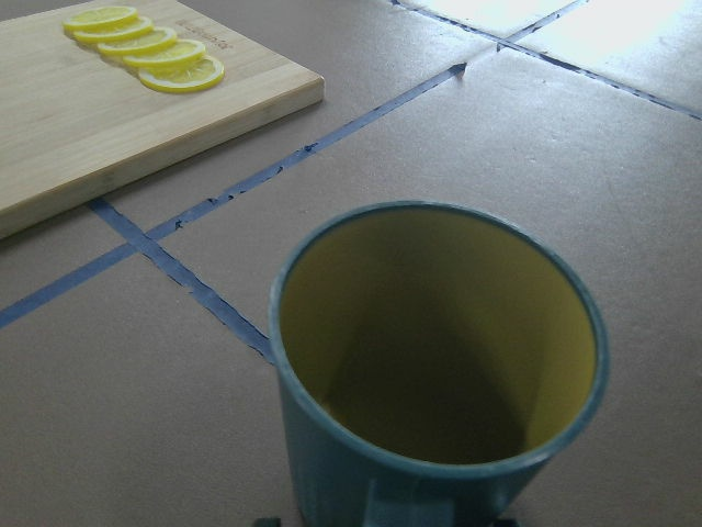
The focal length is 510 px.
How far off is the point at (19, 282) from whoever took this picture, in mm? Just the number.
245
Tell me the distance from the camera to the point at (683, 216). [mm] Just the number.
314
Would you say the point at (346, 251) sits under 290 mm away from the camera? Return a boolean.
true
Give the depth of the point at (562, 19) relative to the camera. [mm] Just the number.
540
Please compute the straight-line distance between the point at (562, 19) and the point at (683, 216). [mm] Just the number.
324
From this vantage point, how far off is the point at (279, 245), in mm? Just the number.
274
